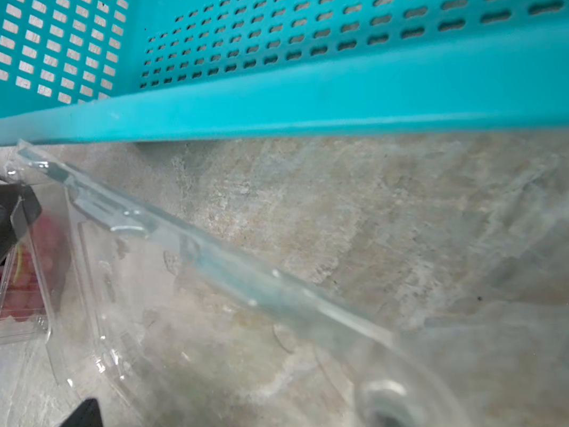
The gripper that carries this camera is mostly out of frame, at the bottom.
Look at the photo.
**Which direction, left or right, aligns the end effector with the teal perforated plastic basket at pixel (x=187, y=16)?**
Pretty sure it's left.

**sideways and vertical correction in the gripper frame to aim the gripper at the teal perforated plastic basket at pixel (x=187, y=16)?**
It's 4.7 cm left and 9.2 cm up.

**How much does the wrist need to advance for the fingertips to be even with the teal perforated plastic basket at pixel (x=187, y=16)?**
About 23.8 cm.

